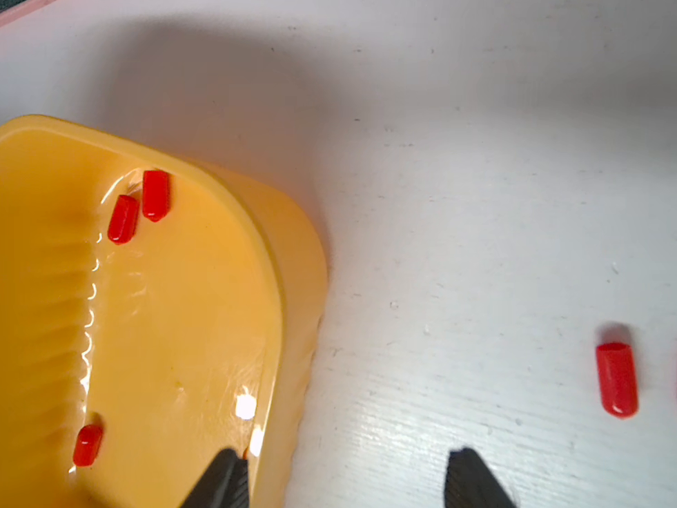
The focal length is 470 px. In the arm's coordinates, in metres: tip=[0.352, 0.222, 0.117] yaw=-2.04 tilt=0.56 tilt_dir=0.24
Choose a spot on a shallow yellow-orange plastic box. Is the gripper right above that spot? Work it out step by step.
Shallow yellow-orange plastic box: at (153, 336)
Going straight down, the gripper lands at: (438, 325)
Offset right in the image ≈ -0.150 m
Offset up in the image ≈ -0.022 m
Image right, in the arm's axes = (cos(yaw), sin(yaw)) = (cos(-2.04), sin(-2.04)) = (-0.452, -0.892)
Image up, in the arm's axes = (-sin(yaw), cos(yaw)) = (0.892, -0.452)
Move = offset right · image right + offset up · image up = -0.150 · (-0.452, -0.892) + (-0.022) · (0.892, -0.452) = (0.048, 0.144) m
New position = tip + move = (0.352, 0.222) + (0.048, 0.144) = (0.400, 0.366) m
Length of the move = √(0.048² + 0.144²) = 0.152 m
Lined up (within 0.02 m)? 0.152 ≥ 0.02, so no
